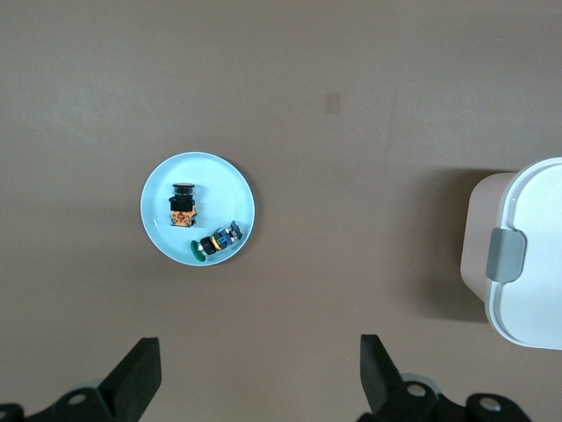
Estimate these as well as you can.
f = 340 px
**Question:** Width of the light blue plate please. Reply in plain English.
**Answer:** About 18.4 cm, judging by the image.

